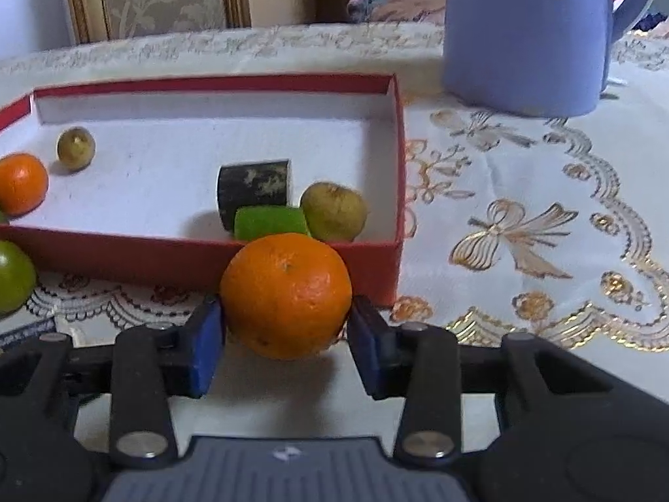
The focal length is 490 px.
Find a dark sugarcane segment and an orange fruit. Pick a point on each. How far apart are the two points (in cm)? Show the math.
Dark sugarcane segment: at (264, 182), depth ≈ 22.1 cm
Orange fruit: at (286, 292), depth ≈ 12.6 cm
Gap across the image ≈ 3.1 cm
Depth gap = 22.1 - 12.6 = 9.5 cm
Distance = sqrt(gap across the image^2 + depth gap^2) = sqrt(3.1^2 + 9.5^2) = 10.0 cm
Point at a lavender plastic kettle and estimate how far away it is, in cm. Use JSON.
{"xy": [533, 26], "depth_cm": 31.9}
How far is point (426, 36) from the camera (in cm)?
56.2
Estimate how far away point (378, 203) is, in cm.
25.6
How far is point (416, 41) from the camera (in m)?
0.54
